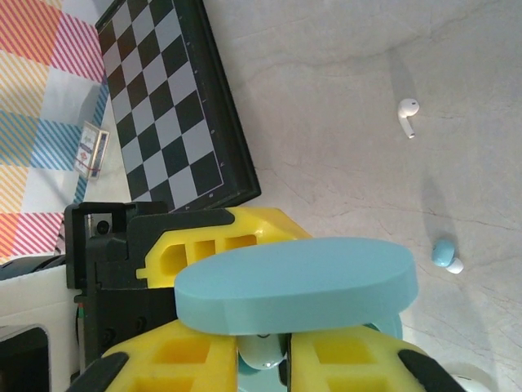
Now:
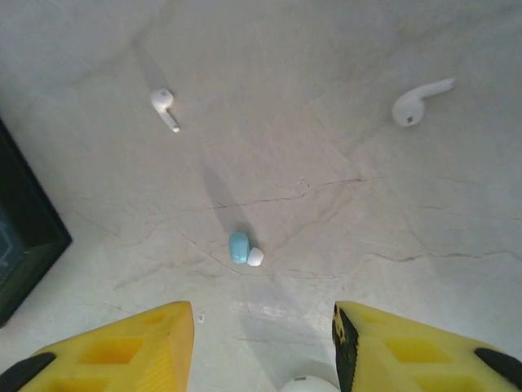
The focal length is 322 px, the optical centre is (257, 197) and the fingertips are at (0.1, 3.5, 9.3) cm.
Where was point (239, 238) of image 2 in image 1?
[447, 246]
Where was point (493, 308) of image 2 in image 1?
out of view
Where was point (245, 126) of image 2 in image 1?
[487, 155]
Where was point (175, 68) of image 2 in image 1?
[430, 83]
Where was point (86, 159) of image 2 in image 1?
[302, 132]
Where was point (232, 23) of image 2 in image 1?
[511, 61]
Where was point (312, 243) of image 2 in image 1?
[518, 273]
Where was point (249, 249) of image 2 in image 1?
[452, 258]
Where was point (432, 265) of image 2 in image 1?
out of view
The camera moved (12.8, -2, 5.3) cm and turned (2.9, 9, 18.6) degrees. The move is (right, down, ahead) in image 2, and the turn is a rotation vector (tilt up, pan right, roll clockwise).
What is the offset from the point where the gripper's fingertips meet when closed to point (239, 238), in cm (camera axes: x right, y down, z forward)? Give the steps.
Match in image 1: (447, 246)
Lens distortion: small
Without the rotation = (447, 246) rotated by (-2.9, -9, -18.6) degrees = (393, 207)
Disparity in x = 393 - 239 = 154 px
Pixels from centre = 393 - 257 = 136 px
Depth = (focal length * move right - pixels from centre * move ahead) / disparity = (322 * 12.8 - 136 * 5.3) / 154 = (4121.6 - 720.8) / 154 = 3400.8 / 154 = 22.1 cm
Right of the camera = (x - centre x) * depth / focal length = (239 - 257) * 22.1 / 322 = -1.2 cm
Down from the camera = (y - centre y) * depth / focal length = (238 - 197) * 22.1 / 322 = 2.8 cm
Offset = (right, down, depth) - fingertips = (-1.2, 2.8, 22.1) - (0.1, 3.5, 9.3) = (-1.3, -0.7, 12.8) cm
Would closing now pinch that exact spot? no
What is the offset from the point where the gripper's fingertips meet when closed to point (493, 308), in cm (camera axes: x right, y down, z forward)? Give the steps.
Match in image 1: out of view, so can't triangulate
Depth by eye ≈ 16.9 cm
Right of the camera ≈ 12.6 cm
Down from the camera ≈ 5.9 cm
Offset = (right, down, depth) - fingertips = (12.6, 5.9, 16.9) - (0.1, 3.5, 9.3) = (12.5, 2.4, 7.6) cm
Would closing now pinch that exact spot? no
